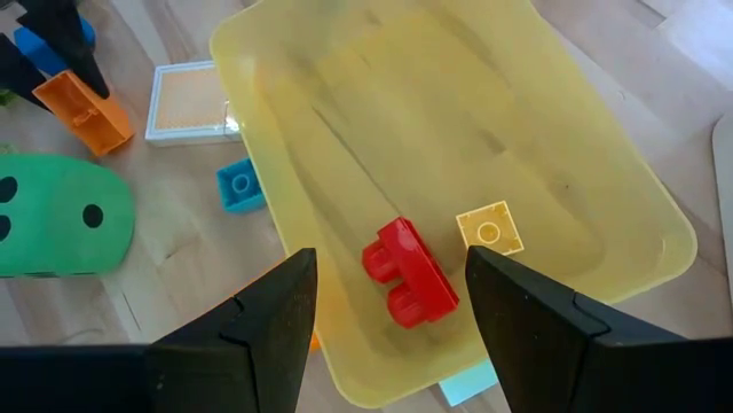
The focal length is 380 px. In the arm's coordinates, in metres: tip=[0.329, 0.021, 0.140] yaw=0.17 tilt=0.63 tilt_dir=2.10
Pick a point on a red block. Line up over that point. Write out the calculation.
Red block: at (424, 298)
Spot straight below the gripper: (431, 280)
Offset right in the image ≈ -0.005 m
Offset up in the image ≈ -0.010 m
Image right, in the arm's axes = (cos(yaw), sin(yaw)) = (cos(0.17), sin(0.17)) = (0.986, 0.169)
Image up, in the arm's axes = (-sin(yaw), cos(yaw)) = (-0.169, 0.986)
Move = offset right × image right + offset up × image up = -0.005 × (0.986, 0.169) + (-0.010) × (-0.169, 0.986) = (-0.003, -0.011) m
New position = tip + move = (0.329, 0.021) + (-0.003, -0.011) = (0.326, 0.010) m
Distance to move = √((-0.003)² + (-0.011)²) = 0.011 m
Already lined up (within 0.02 m)? 0.011 < 0.02, so yes
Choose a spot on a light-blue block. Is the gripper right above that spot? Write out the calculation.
Light-blue block: at (477, 379)
Spot straight below the gripper: (431, 280)
Offset right in the image ≈ 0.023 m
Offset up in the image ≈ -0.054 m
Image right, in the arm's axes = (cos(yaw), sin(yaw)) = (cos(0.17), sin(0.17)) = (0.986, 0.169)
Image up, in the arm's axes = (-sin(yaw), cos(yaw)) = (-0.169, 0.986)
Move = offset right × image right + offset up × image up = 0.023 × (0.986, 0.169) + (-0.054) × (-0.169, 0.986) = (0.032, -0.049) m
New position = tip + move = (0.329, 0.021) + (0.032, -0.049) = (0.361, -0.028) m
Distance to move = √(0.032² + (-0.049)²) = 0.059 m
Lined up (within 0.02 m)? 0.059 ≥ 0.02, so no
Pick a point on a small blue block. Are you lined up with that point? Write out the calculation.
Small blue block: at (241, 191)
Spot straight below the gripper: (431, 280)
Offset right in the image ≈ -0.135 m
Offset up in the image ≈ 0.065 m
Image right, in the arm's axes = (cos(yaw), sin(yaw)) = (cos(0.17), sin(0.17)) = (0.986, 0.169)
Image up, in the arm's axes = (-sin(yaw), cos(yaw)) = (-0.169, 0.986)
Move = offset right × image right + offset up × image up = -0.135 × (0.986, 0.169) + 0.065 × (-0.169, 0.986) = (-0.144, 0.041) m
New position = tip + move = (0.329, 0.021) + (-0.144, 0.041) = (0.185, 0.062) m
Distance to move = √((-0.144)² + 0.041²) = 0.150 m
Lined up (within 0.02 m)? 0.150 ≥ 0.02, so no
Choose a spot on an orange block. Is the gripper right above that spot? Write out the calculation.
Orange block: at (93, 115)
Spot straight below the gripper: (431, 280)
Offset right in the image ≈ -0.261 m
Offset up in the image ≈ 0.129 m
Image right, in the arm's axes = (cos(yaw), sin(yaw)) = (cos(0.17), sin(0.17)) = (0.986, 0.169)
Image up, in the arm's axes = (-sin(yaw), cos(yaw)) = (-0.169, 0.986)
Move = offset right × image right + offset up × image up = -0.261 × (0.986, 0.169) + 0.129 × (-0.169, 0.986) = (-0.279, 0.083) m
New position = tip + move = (0.329, 0.021) + (-0.279, 0.083) = (0.050, 0.104) m
Distance to move = √((-0.279)² + 0.083²) = 0.291 m
Lined up (within 0.02 m)? 0.291 ≥ 0.02, so no
